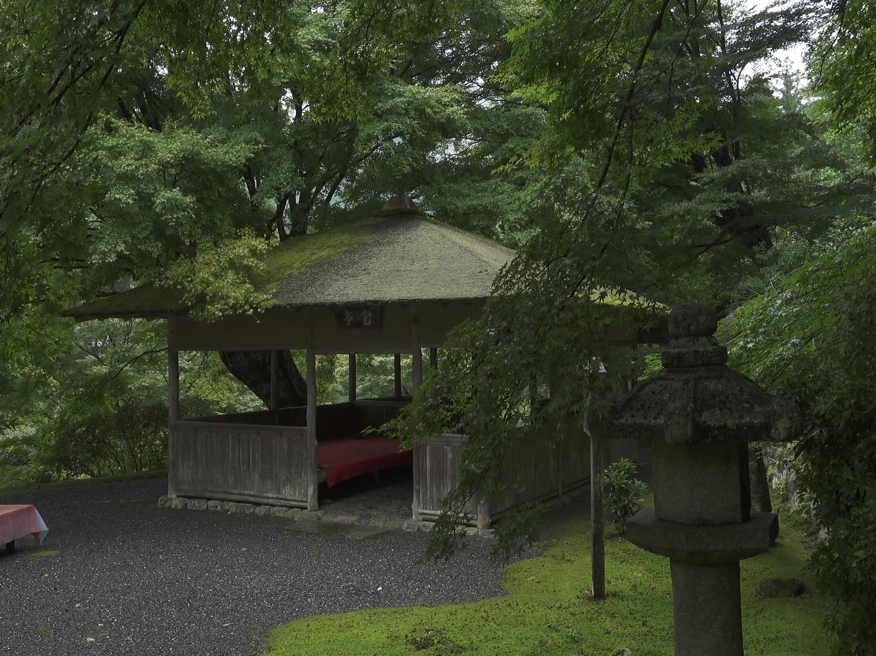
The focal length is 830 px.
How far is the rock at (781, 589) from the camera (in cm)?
684.4
